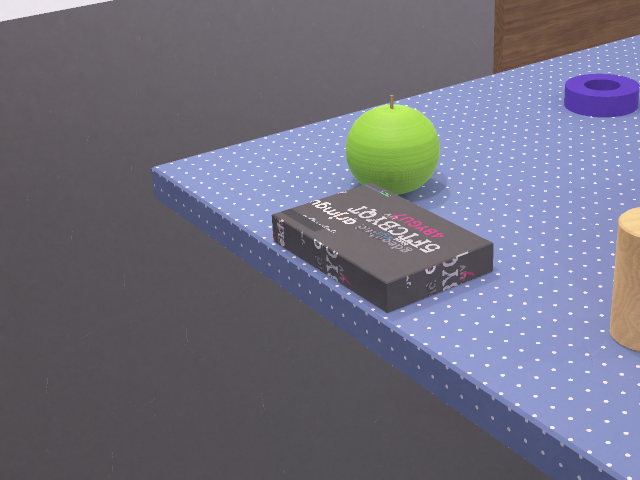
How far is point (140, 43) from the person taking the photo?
459.7 cm

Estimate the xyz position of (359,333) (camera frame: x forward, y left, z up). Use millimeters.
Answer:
(720, -25, -60)

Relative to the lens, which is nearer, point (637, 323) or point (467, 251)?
point (637, 323)

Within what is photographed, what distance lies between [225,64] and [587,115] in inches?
133.41

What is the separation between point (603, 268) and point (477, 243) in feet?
0.281

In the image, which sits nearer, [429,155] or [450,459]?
[429,155]

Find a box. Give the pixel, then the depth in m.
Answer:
(382, 245), 0.735 m

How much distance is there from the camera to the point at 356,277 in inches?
28.19

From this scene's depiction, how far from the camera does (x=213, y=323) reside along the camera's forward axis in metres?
2.525

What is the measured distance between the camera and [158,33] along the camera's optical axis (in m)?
4.722

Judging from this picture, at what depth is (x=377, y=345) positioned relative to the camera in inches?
27.76

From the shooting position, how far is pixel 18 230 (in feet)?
9.898

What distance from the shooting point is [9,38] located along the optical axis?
187.17 inches

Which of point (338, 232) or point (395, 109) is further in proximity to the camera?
point (395, 109)

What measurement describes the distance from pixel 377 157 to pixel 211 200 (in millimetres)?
136

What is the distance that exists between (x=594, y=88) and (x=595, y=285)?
361mm

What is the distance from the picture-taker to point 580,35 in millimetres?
2956

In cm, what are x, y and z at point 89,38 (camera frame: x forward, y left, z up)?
(469.9, 96.0, 83.9)
